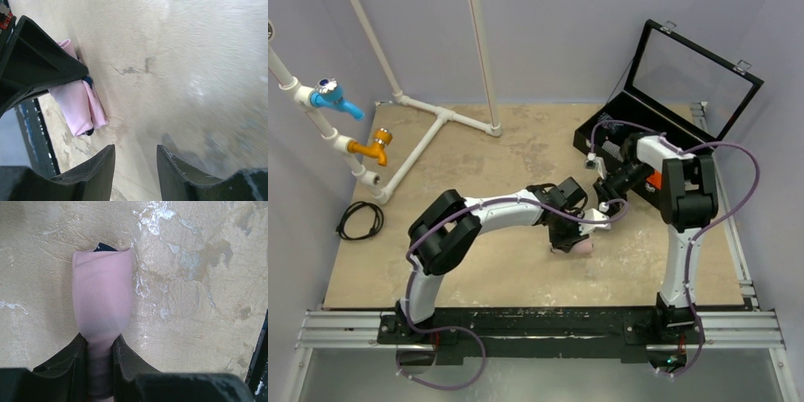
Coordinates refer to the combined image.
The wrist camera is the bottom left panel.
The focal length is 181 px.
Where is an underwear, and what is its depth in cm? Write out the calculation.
Location: (102, 295)
Opposite edges: (76, 322), (127, 322)
Span in the image = 127 - 76 = 51 px
Actual span ≈ 3.2 cm
Distance = focal length * actual span / span in the image = 181 * 3.2 / 51 = 11.4 cm
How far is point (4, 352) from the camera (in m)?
0.15
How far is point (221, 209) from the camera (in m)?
0.14
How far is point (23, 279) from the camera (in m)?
0.13
